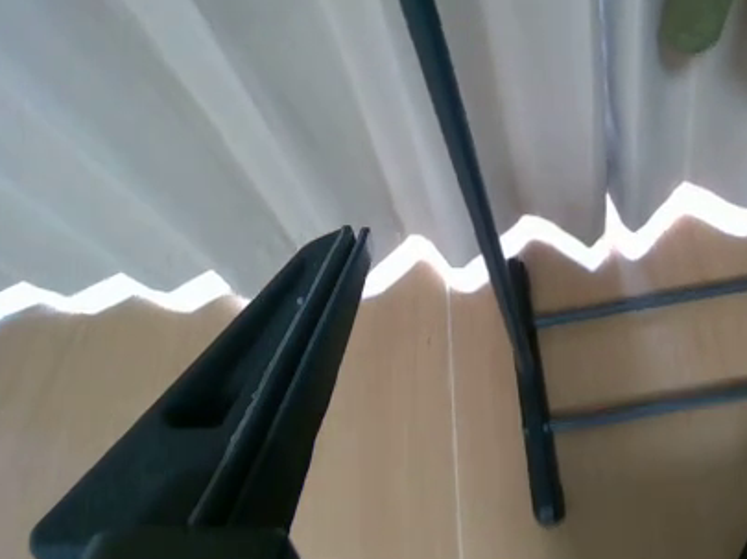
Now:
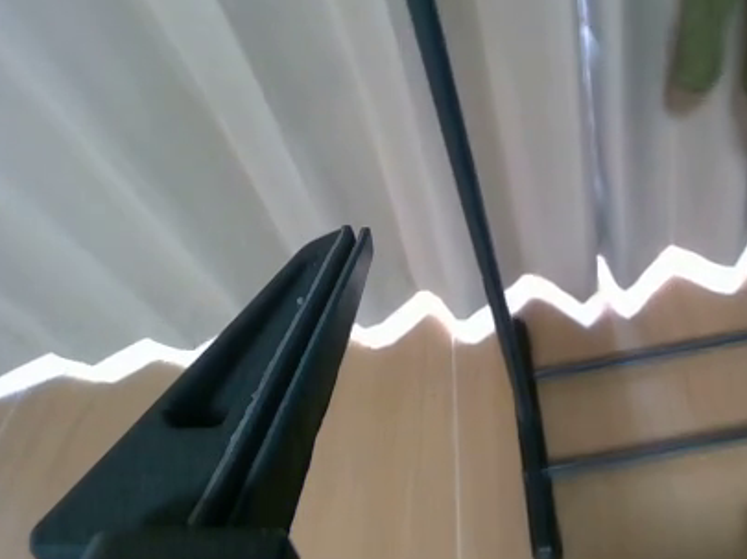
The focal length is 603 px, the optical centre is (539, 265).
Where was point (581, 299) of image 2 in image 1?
[587, 243]
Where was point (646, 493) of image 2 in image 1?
[652, 450]
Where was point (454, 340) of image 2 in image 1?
[449, 288]
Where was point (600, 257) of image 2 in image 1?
[608, 198]
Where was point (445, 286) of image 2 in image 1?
[437, 232]
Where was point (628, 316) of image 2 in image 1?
[635, 258]
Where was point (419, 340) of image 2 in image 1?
[411, 287]
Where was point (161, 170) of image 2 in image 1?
[107, 109]
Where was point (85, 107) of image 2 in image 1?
[1, 36]
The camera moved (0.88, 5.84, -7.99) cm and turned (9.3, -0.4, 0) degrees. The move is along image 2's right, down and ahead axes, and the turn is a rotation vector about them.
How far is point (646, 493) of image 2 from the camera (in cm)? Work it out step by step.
Match in image 1: (652, 450)
Lens distortion: small
Corrected for the turn = (652, 450) rotated by (-9.3, 0.4, 0) degrees = (664, 564)
Disparity in y = 564 − 493 = 71 px
Pixels from centre = 564 − 265 = 299 px
Depth = (focal length × move down − pixels from centre × move ahead) ÷ disparity = (603 × 5.84 − 299 × (-7.99)) ÷ 71 = (3521.52 − (-2389.01)) ÷ 71 = 5910.53 ÷ 71 = 83.2 cm
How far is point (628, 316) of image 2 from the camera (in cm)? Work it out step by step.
Match in image 1: (635, 258)
Lens distortion: small
Corrected for the turn = (635, 258) rotated by (-9.3, 0.4, 0) degrees = (640, 357)
Disparity in y = 357 − 316 = 41 px
Pixels from centre = 357 − 265 = 92 px
Depth = (focal length × move down − pixels from centre × move ahead) ÷ disparity = (603 × 5.84 − 92 × (-7.99)) ÷ 41 = (3521.52 − (-735.08)) ÷ 41 = 4256.6 ÷ 41 = 103.8 cm
